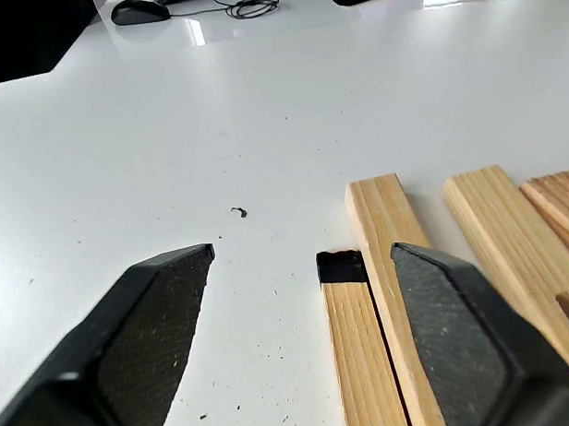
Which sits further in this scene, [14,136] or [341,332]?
[14,136]

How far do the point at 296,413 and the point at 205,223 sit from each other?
0.13m

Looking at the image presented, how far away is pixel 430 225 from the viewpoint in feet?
0.60

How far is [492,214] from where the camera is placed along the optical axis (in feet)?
0.53

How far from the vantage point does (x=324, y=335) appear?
140 mm

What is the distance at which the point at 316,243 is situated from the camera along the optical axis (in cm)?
18.0

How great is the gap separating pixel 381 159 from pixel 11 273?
0.896 feet

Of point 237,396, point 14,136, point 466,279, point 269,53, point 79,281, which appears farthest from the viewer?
point 269,53

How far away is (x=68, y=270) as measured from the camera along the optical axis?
0.598 feet

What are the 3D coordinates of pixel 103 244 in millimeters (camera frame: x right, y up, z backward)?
(-123, -22, -195)

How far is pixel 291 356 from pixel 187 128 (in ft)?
0.78

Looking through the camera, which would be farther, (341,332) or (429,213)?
(429,213)

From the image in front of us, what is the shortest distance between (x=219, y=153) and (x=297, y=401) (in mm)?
203

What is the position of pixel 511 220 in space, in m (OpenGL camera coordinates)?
(0.129, -0.005, -0.155)

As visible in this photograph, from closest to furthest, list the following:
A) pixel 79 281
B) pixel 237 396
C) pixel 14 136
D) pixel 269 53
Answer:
pixel 237 396 < pixel 79 281 < pixel 14 136 < pixel 269 53

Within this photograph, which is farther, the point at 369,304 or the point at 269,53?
the point at 269,53

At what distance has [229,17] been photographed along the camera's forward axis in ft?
1.72

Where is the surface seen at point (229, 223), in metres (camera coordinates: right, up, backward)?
(-0.038, -0.008, -0.198)

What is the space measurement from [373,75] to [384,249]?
0.827 ft

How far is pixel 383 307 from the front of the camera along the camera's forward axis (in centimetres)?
13.7

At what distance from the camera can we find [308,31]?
1.440 ft

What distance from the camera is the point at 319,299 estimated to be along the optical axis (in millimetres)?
154

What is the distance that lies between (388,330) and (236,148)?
194mm
